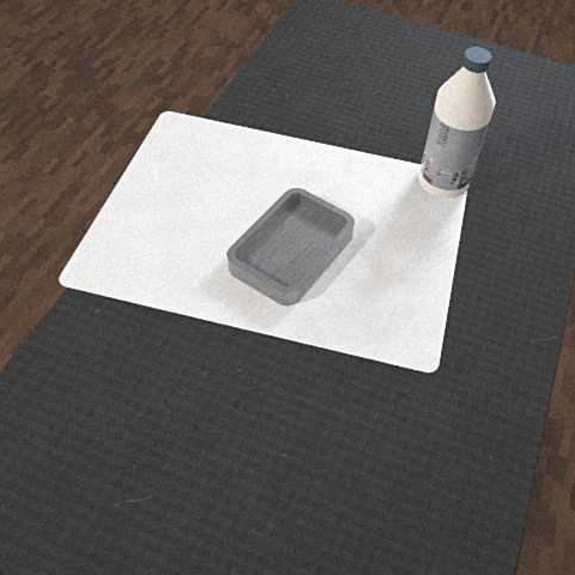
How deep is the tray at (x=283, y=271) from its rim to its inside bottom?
2 centimetres
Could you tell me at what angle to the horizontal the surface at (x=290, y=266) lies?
0 degrees
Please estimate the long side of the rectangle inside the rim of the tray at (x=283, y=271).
13 centimetres
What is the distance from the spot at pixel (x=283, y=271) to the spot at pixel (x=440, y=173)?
24 centimetres
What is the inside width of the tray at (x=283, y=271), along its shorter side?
8 centimetres
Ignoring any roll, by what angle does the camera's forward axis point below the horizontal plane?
55 degrees
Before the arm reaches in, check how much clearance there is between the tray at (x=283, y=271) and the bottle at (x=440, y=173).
13 centimetres
